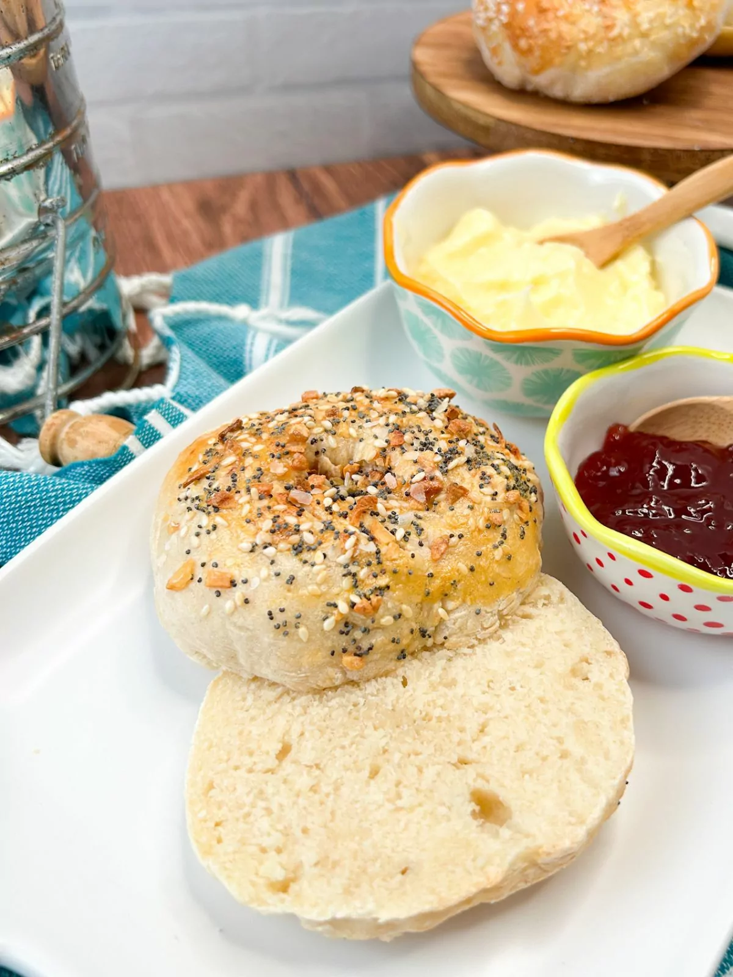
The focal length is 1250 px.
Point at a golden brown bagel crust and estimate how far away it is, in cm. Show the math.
Pixel: (342, 537)
Opposite edges: (154, 574), (539, 498)
Size in the image = sqrt((539 - 154)^2 + (574 - 498)^2) = 392 px
True size: about 9.6 cm
Distance = focal length * true size / size in the image = 1250 * 9.6 / 392 = 30.6 cm
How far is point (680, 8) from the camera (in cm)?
40.6
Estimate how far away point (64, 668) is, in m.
0.316
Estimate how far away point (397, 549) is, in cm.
30.3
